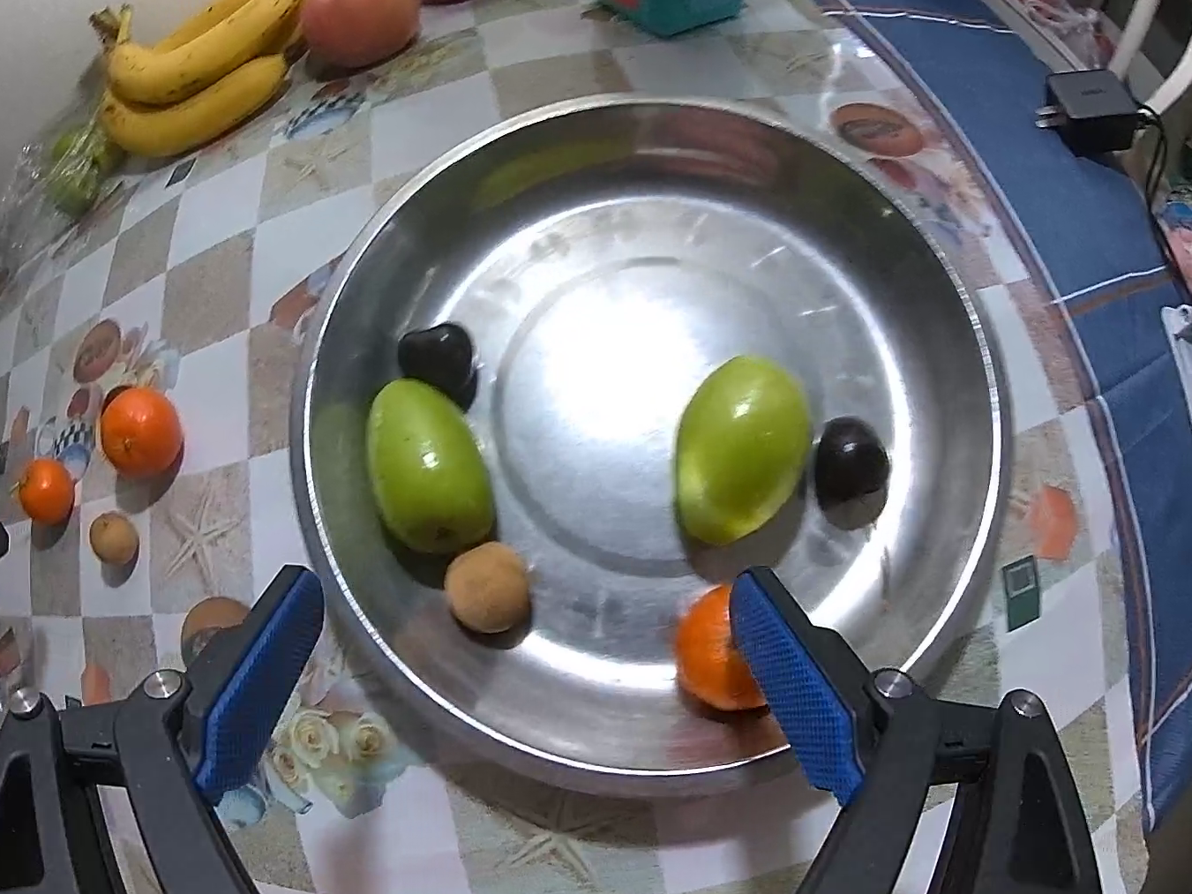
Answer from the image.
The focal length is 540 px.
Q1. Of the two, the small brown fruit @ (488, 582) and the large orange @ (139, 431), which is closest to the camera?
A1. The small brown fruit

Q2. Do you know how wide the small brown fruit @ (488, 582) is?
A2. About 25 millimeters

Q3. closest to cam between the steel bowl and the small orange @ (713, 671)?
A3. The small orange

